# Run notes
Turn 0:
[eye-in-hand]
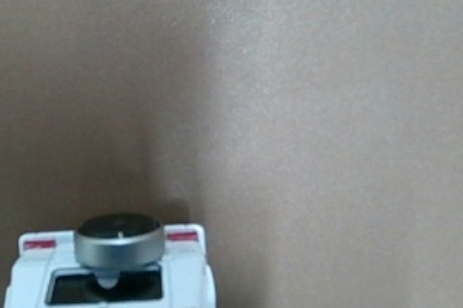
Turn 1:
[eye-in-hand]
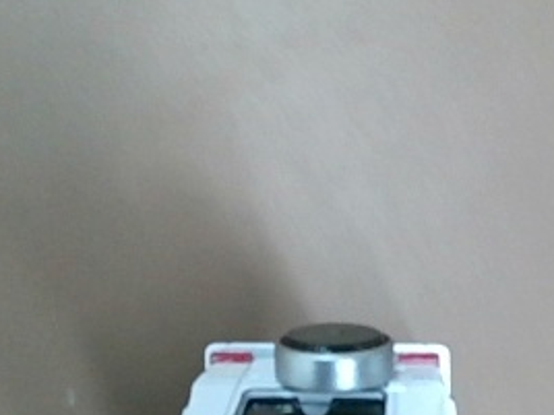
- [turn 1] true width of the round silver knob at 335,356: 0.9in.
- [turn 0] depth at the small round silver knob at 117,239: 5.7in.
